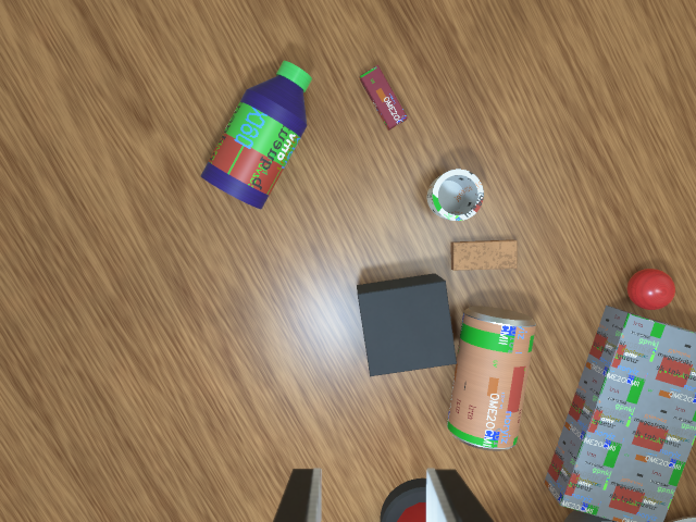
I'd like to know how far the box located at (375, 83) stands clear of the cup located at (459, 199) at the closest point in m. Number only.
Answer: 0.063
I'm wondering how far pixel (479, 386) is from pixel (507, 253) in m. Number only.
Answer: 0.130
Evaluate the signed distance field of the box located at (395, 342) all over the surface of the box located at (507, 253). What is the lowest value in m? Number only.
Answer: 0.016
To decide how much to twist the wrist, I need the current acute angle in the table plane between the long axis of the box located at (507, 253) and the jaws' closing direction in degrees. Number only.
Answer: 2
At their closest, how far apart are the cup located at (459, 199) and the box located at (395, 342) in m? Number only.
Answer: 0.054
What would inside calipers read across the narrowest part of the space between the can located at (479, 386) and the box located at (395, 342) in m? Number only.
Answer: 0.006
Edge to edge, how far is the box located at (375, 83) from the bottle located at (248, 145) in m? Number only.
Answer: 0.046
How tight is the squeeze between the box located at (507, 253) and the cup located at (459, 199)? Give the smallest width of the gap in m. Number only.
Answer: 0.023
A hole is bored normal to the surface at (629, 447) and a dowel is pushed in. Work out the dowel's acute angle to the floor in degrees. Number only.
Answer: 90
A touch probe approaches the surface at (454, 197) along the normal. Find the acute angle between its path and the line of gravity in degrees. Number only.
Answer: 0
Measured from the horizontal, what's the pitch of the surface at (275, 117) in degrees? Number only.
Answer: 18
